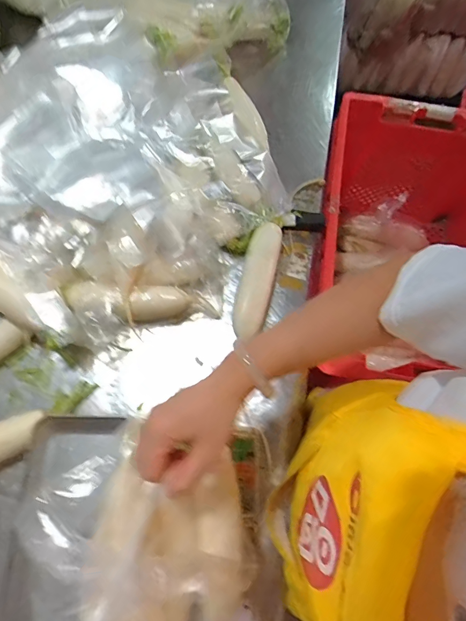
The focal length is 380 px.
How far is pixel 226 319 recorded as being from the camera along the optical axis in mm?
697

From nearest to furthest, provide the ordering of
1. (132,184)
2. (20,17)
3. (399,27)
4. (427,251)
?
1. (427,251)
2. (132,184)
3. (20,17)
4. (399,27)

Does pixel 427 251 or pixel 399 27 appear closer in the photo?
pixel 427 251

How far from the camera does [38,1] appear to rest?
878 millimetres

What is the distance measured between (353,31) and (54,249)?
1833 mm

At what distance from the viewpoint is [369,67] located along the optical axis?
1.83m

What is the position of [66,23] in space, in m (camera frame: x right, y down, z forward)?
(-0.304, -0.525, 0.698)

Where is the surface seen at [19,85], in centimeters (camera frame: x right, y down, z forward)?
(-35.7, -37.5, 63.7)

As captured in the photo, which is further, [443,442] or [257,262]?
[257,262]

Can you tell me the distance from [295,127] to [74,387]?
723 mm

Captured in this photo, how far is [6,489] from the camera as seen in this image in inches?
23.62

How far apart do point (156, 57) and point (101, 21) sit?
121mm

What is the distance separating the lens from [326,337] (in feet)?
1.23

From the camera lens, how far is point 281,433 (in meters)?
0.62

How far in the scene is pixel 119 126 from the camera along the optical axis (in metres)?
0.66

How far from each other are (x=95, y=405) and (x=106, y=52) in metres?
0.62

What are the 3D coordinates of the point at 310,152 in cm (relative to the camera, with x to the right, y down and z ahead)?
(17.5, -35.5, 85.9)

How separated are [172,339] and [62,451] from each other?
0.835ft

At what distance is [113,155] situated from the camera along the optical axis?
651 mm

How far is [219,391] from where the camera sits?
14.07 inches

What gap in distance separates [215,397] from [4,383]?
0.48 meters

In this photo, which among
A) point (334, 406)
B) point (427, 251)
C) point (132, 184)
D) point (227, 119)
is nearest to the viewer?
point (427, 251)
